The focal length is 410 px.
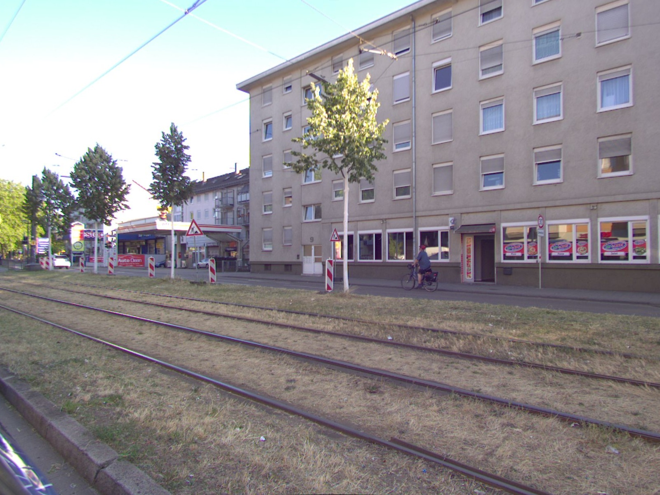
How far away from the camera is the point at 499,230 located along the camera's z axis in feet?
64.7

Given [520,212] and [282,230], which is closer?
[520,212]

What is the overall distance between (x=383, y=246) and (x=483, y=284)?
10.1m

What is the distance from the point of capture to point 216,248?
209ft

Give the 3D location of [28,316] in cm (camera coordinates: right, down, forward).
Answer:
(-716, 160, 992)

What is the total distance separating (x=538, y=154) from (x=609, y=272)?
579cm

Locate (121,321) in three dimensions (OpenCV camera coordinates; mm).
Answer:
(-4513, 1568, 9001)

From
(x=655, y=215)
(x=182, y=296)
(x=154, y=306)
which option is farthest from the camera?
(x=655, y=215)

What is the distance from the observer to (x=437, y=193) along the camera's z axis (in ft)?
72.1

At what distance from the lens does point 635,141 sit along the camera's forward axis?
16164mm

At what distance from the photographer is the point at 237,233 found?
53.8m

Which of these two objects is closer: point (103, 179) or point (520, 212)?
point (520, 212)

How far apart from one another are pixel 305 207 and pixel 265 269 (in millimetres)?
5883

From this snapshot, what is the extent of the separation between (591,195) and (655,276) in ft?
12.7

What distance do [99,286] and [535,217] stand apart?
20900mm

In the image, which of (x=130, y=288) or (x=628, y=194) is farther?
(x=130, y=288)

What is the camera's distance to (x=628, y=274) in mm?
16321

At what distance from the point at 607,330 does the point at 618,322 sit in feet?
2.50

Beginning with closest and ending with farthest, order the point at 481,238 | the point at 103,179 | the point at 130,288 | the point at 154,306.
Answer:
the point at 154,306, the point at 130,288, the point at 481,238, the point at 103,179

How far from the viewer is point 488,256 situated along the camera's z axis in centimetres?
2343

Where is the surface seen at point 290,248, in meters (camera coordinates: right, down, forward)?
(-2.79, 0.05, 29.28)

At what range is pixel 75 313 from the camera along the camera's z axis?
10607 mm

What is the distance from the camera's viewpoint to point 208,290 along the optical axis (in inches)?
650
